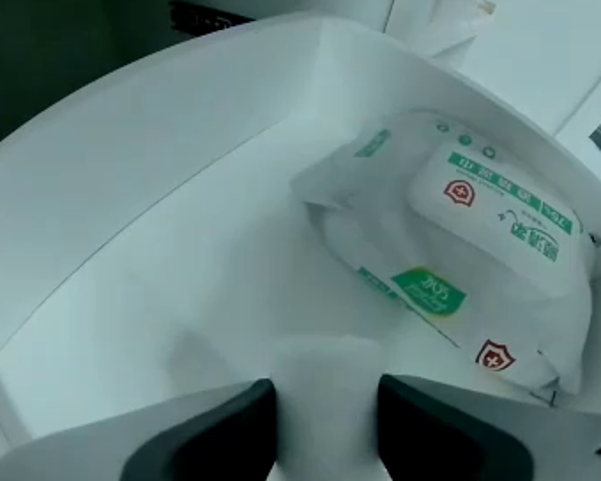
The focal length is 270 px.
- distance camera point 294,384
- 8.5 centimetres
- Camera distance of point 350,476?
- 7.8 centimetres
- Is point 490,68 in excess of 200 centimetres from the lens?
- nope
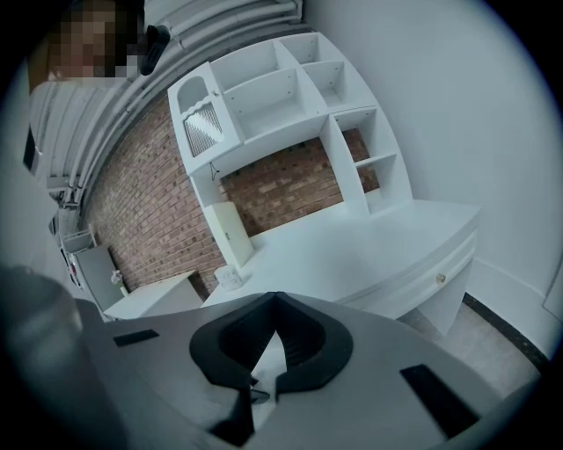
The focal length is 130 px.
- distance camera the desk @ 352,250
- 36.1 centimetres
- Camera distance of point 321,139?
- 66.0 centimetres
- Is point 334,250 in excess of 20 centimetres from the lens?
- yep
